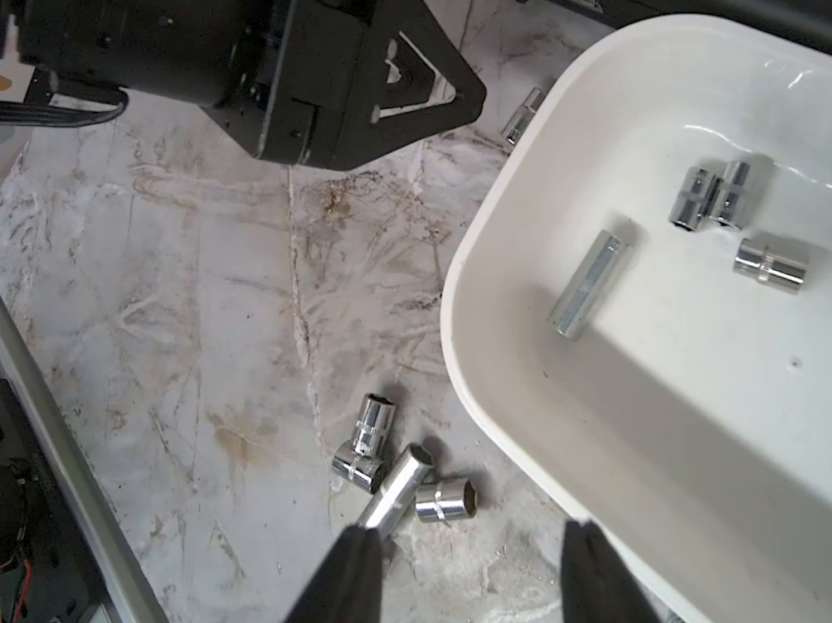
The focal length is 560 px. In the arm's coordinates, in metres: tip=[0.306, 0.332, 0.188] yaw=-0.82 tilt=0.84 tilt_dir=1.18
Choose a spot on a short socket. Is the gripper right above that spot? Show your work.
Short socket: pixel (448, 501)
Going straight down, the gripper lands at: (637, 467)
Error right in the picture ≈ -0.086 m
Error up in the picture ≈ -0.017 m
Picture right, in the arm's axes = (cos(yaw), sin(yaw)) = (cos(-0.82), sin(-0.82)) = (0.682, -0.731)
Picture up, in the arm's axes = (-sin(yaw), cos(yaw)) = (0.731, 0.682)
Move = error right × picture right + error up × picture up = -0.086 × (0.682, -0.731) + (-0.017) × (0.731, 0.682) = (-0.071, 0.051) m
New position = tip + move = (0.306, 0.332) + (-0.071, 0.051) = (0.235, 0.383) m
Distance to move = √((-0.071)² + 0.051²) = 0.087 m
Lined up (within 0.02 m)? 0.087 ≥ 0.02, so no
